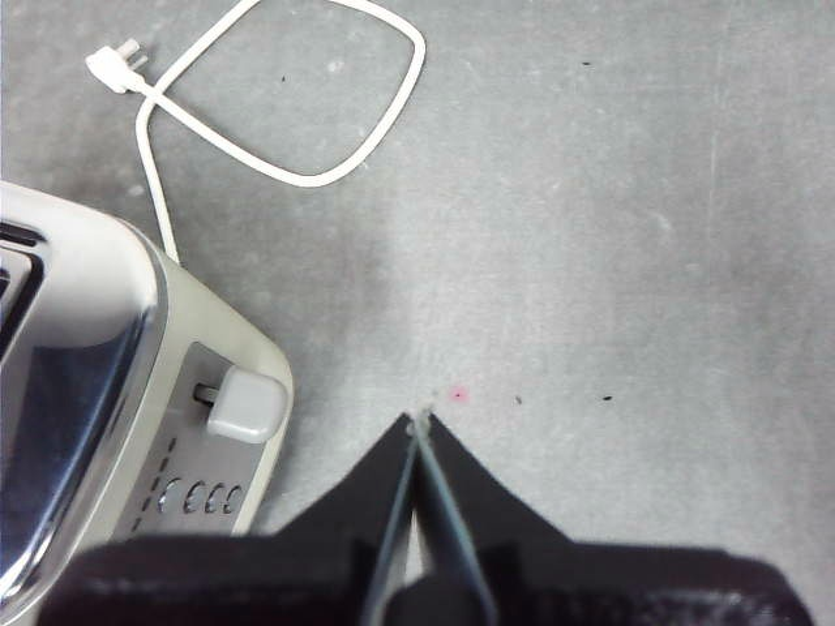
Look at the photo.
Operator: Suppose the robot is aiming for the pale knob but is positioned above the toaster by mistake. To fix this, should it move left or right?
Robot: right
Operator: To keep a tool well away from the toaster, on which side of the pale knob should it wait, right or left in the image?
Robot: right
